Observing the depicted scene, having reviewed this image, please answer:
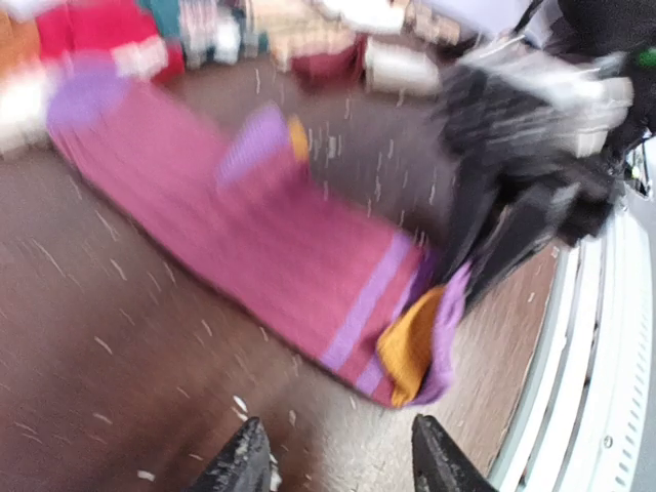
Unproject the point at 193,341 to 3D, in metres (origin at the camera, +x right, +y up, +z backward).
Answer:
(-0.067, -0.040, -0.147)

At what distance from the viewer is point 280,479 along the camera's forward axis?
0.415 feet

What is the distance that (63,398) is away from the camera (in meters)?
0.115

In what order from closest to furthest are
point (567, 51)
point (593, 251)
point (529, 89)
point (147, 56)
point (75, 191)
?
point (529, 89) < point (567, 51) < point (75, 191) < point (147, 56) < point (593, 251)

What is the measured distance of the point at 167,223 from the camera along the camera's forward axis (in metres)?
0.160

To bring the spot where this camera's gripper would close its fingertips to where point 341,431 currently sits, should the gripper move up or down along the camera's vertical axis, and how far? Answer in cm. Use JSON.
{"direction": "down", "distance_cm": 2.8}

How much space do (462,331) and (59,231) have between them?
23.7 cm

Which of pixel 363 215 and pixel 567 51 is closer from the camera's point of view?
pixel 567 51

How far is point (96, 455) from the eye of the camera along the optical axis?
0.356ft

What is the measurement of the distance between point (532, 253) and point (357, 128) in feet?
0.498

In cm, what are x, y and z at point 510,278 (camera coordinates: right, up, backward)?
(11.6, -1.5, -21.1)

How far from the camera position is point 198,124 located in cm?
19.7

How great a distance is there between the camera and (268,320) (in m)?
0.155

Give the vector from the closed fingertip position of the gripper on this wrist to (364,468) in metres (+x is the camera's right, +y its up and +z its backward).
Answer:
(0.011, -0.045, -0.043)

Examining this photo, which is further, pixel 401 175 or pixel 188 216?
pixel 401 175

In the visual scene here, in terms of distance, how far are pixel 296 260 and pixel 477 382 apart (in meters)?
0.117

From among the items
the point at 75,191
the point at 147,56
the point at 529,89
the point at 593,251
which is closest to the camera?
the point at 529,89

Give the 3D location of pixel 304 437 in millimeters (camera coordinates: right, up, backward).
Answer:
(-14, -80, -138)

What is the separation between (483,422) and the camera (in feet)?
0.521

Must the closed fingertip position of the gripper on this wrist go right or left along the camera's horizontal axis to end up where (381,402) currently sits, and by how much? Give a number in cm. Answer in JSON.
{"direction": "right", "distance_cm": 2.0}

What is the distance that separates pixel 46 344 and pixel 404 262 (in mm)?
192

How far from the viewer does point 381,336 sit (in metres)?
0.152

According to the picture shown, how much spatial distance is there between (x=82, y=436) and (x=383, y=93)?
12.54 inches

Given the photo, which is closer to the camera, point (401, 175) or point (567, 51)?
point (567, 51)

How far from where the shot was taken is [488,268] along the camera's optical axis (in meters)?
0.148

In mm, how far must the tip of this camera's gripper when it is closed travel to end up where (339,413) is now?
57

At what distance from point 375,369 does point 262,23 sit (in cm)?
31.7
